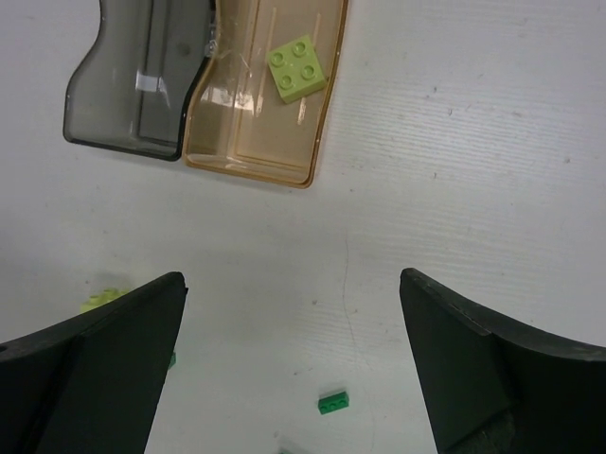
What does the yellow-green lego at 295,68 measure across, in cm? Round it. 3 cm
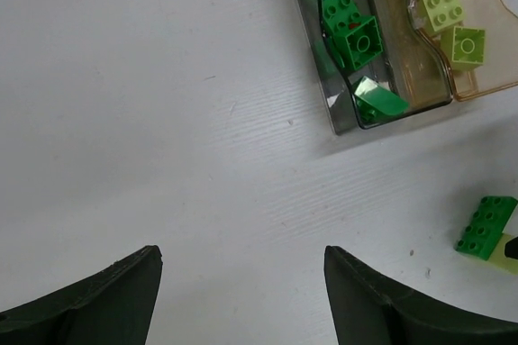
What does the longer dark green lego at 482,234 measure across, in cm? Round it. 3 cm
